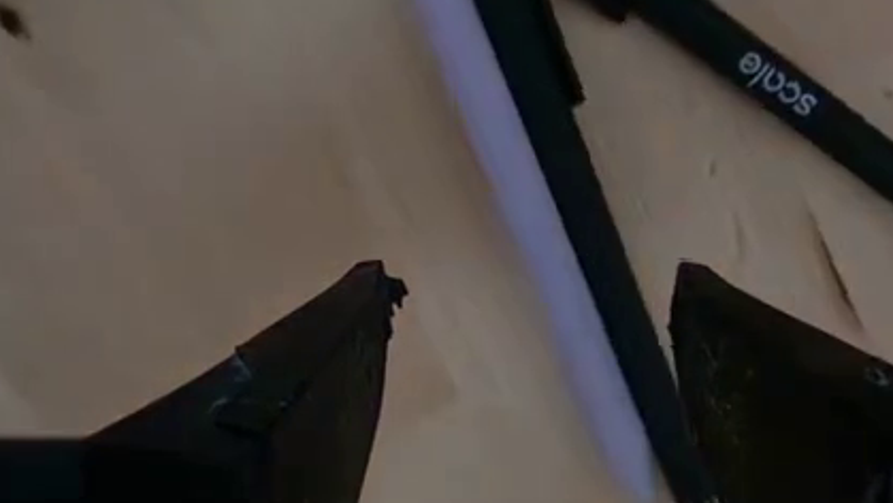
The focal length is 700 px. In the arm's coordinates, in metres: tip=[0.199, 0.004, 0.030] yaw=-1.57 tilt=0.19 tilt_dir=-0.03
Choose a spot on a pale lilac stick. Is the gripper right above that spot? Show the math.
Pale lilac stick: pixel (506, 167)
Spot straight below the gripper: (505, 217)
Offset right in the picture: about 0.000 m
Offset up in the picture: about 0.011 m
Picture right, in the arm's axes = (cos(yaw), sin(yaw)) = (cos(-1.57), sin(-1.57)) = (0.001, -1.000)
Picture up, in the arm's axes = (-sin(yaw), cos(yaw)) = (1.000, 0.001)
Move = offset right * picture right + offset up * picture up = 0.000 * (0.001, -1.000) + 0.011 * (1.000, 0.001) = (0.011, 0.000) m
Target = tip + move = (0.199, 0.004) + (0.011, 0.000) = (0.210, 0.004) m
Distance to move = sqrt(0.011^2 + 0.000^2) = 0.011 m
Lined up (within 0.02 m)? 0.011 < 0.02, so yes
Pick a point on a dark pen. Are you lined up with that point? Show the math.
Dark pen: pixel (572, 199)
Spot straight below the gripper: (505, 217)
Offset right in the picture: about 0.014 m
Offset up in the picture: about 0.004 m
Picture right, in the arm's axes = (cos(yaw), sin(yaw)) = (cos(-1.57), sin(-1.57)) = (0.001, -1.000)
Picture up, in the arm's axes = (-sin(yaw), cos(yaw)) = (1.000, 0.001)
Move = offset right * picture right + offset up * picture up = 0.014 * (0.001, -1.000) + 0.004 * (1.000, 0.001) = (0.004, -0.014) m
Target = tip + move = (0.199, 0.004) + (0.004, -0.014) = (0.203, -0.010) m
Distance to move = sqrt(0.004^2 + (-0.014)^2) = 0.015 m
Lined up (within 0.02 m)? 0.015 < 0.02, so yes
